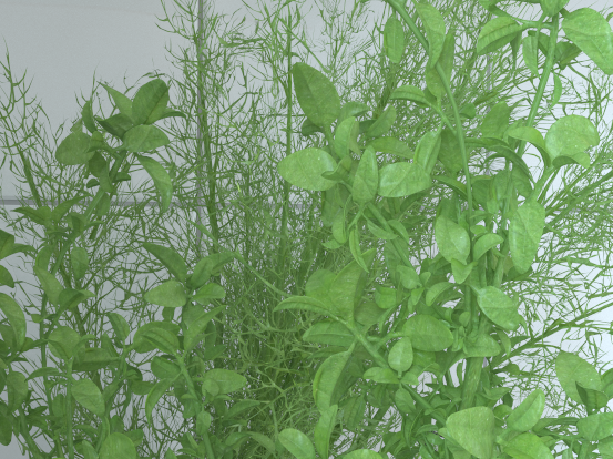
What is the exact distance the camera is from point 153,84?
0.21m

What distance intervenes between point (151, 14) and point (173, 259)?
35cm

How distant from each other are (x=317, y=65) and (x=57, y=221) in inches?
16.2

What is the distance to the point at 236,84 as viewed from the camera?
1.92 feet

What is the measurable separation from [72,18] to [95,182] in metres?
0.37

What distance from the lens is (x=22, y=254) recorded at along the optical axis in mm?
555

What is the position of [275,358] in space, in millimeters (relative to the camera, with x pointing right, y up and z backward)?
(-12, -50, -383)

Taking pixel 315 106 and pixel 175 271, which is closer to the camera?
pixel 315 106

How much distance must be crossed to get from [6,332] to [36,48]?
0.40 metres

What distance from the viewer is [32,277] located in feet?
1.83

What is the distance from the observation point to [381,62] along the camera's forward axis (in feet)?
1.14

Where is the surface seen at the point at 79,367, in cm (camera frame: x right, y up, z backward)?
(-5, -3, -20)

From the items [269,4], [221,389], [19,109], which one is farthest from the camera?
[269,4]

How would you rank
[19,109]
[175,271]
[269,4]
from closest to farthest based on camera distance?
[175,271] < [19,109] < [269,4]

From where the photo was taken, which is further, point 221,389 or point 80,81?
point 80,81

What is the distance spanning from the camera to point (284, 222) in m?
0.34

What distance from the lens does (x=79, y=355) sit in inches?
7.8

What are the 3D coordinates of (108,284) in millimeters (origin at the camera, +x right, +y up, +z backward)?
(-114, -32, -568)

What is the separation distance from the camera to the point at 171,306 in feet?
0.77

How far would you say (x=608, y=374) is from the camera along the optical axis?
0.72 ft

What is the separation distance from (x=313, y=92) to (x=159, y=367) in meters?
0.07

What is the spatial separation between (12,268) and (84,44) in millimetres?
133

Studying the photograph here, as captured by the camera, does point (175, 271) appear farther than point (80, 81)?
No
